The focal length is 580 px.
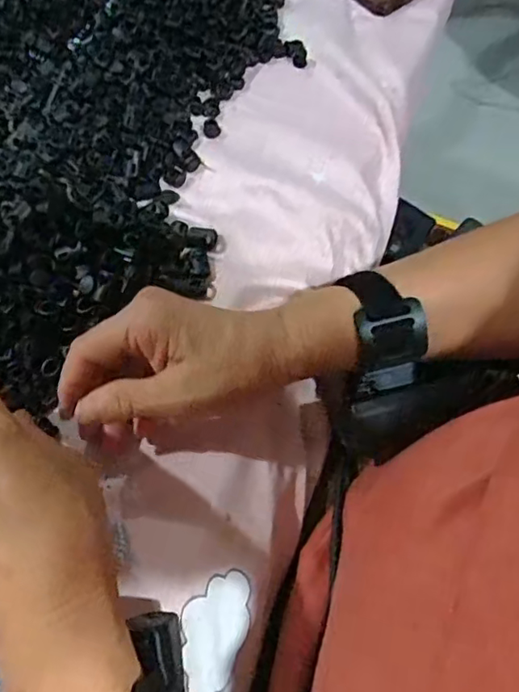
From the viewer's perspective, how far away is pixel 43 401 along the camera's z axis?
33.6 centimetres

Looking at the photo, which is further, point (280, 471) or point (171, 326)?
point (280, 471)

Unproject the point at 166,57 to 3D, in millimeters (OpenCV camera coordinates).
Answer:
(-74, -216, 439)

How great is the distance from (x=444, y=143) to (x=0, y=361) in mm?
1060

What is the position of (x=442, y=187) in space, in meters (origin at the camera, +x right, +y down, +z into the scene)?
(0.349, -0.310, 1.234)

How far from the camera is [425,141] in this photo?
1.183 meters

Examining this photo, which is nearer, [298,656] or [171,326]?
[171,326]

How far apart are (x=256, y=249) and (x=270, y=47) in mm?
187

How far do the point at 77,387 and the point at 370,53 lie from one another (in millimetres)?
359

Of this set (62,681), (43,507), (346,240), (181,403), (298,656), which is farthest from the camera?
(346,240)

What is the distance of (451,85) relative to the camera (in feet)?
3.964

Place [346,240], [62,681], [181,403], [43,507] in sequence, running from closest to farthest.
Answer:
[62,681]
[43,507]
[181,403]
[346,240]

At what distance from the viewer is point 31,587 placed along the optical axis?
0.210 m

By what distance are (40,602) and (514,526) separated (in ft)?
0.627

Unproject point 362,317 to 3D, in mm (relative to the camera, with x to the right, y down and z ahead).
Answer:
(51, -14, 320)

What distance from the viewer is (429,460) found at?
0.323 metres

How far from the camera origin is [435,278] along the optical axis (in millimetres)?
342

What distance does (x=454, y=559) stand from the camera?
0.851 feet

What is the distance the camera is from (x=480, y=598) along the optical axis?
242 mm

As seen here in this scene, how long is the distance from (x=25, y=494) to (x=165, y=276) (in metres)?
0.188

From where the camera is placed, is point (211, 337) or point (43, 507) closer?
point (43, 507)

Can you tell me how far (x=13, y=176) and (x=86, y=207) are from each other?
52 millimetres

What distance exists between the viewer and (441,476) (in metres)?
0.301
